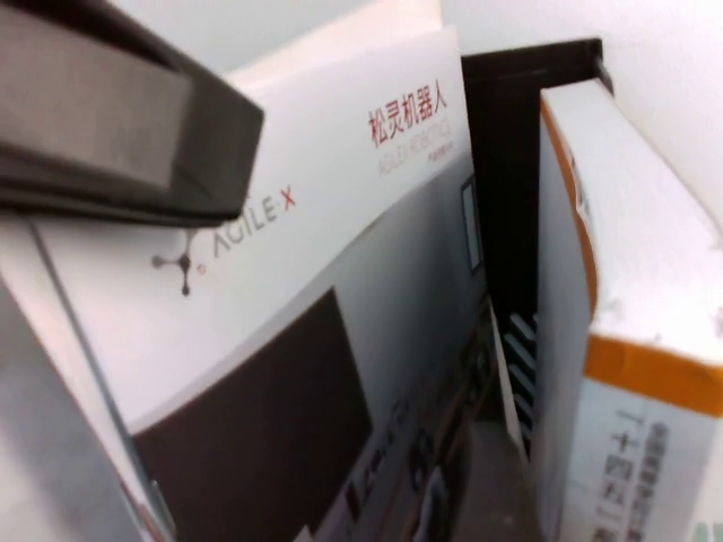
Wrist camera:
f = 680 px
### How much distance separates the camera from the point at [211, 33]?
About 13.7 inches

### Is the point at [623, 28] less than 30 inches from the camera? Write 1 for yes and 0 for no.
1

### Please verify whether the lens is less than 30 inches from the point at [698, 173]. Write 1 for yes and 0 for no.
1

### Give me the range from the camera to the point at [645, 102].
About 11.5 inches

### I want the one farther from the camera, the point at [260, 26] or the point at [465, 518].
The point at [260, 26]

